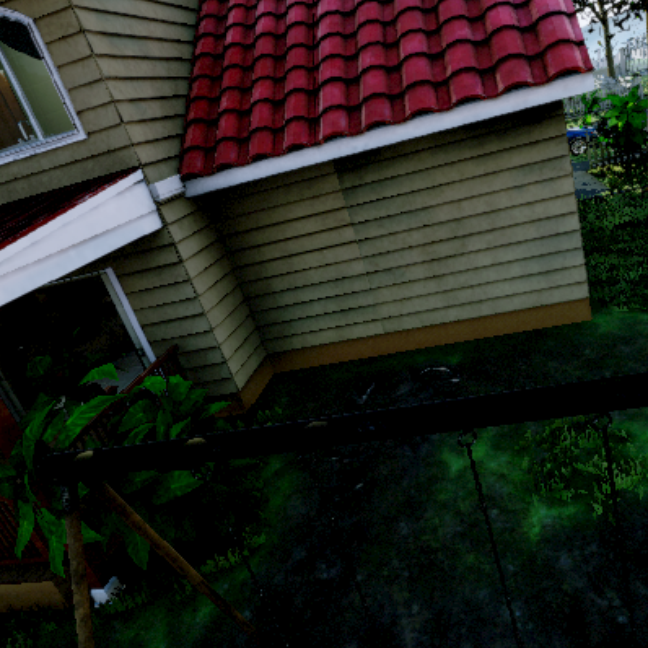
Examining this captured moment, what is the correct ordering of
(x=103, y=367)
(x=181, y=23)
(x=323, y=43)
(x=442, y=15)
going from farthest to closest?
(x=181, y=23)
(x=323, y=43)
(x=442, y=15)
(x=103, y=367)

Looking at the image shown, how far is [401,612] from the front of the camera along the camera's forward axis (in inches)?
160

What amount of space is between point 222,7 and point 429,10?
138 inches

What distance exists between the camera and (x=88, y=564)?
5177 mm

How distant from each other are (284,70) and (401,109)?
200 centimetres

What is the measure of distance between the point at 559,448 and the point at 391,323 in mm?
3390

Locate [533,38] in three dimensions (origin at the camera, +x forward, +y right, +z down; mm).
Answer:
(5660, 2453, -3348)

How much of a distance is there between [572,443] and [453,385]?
75.5 inches

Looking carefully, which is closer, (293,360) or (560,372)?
(560,372)

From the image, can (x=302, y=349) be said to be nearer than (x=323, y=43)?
No

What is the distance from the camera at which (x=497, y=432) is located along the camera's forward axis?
5.54m

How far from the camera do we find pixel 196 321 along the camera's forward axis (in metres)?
7.35

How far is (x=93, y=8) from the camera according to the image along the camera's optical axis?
6.23 metres

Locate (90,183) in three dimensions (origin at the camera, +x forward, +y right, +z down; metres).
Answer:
(6.62, -2.74, -1.70)

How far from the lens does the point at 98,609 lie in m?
5.32

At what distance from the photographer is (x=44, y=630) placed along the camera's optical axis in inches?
208

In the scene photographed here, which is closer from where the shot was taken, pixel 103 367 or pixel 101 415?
pixel 103 367

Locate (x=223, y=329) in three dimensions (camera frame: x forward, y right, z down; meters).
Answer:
(7.61, -1.35, 0.06)

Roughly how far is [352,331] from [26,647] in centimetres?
500

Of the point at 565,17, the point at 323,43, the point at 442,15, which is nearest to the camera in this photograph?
the point at 565,17

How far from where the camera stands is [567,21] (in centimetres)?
550

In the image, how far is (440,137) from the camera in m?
6.44

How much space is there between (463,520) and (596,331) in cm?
356
